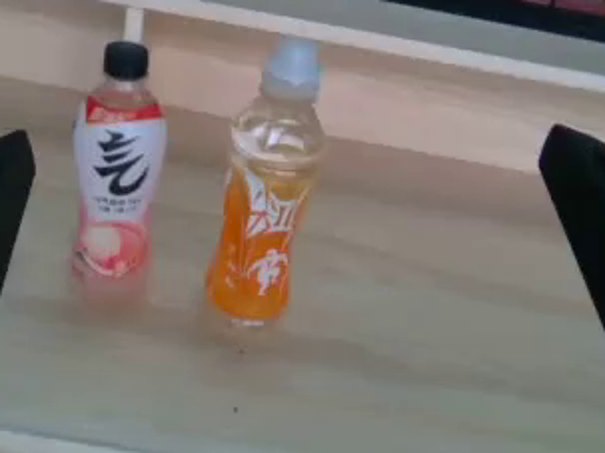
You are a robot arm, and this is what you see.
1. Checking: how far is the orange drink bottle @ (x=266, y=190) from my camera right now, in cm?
41.4 cm.
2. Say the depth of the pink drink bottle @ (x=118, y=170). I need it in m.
It's roughly 0.400 m from the lens.
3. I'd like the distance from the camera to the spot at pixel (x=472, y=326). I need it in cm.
The spot at pixel (x=472, y=326) sits about 57.7 cm away.
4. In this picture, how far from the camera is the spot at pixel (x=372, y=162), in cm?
About 74.2 cm.
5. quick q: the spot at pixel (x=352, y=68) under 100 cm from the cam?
Yes
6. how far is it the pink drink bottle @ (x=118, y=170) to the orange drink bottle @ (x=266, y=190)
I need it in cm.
Straight line: 9.3 cm.
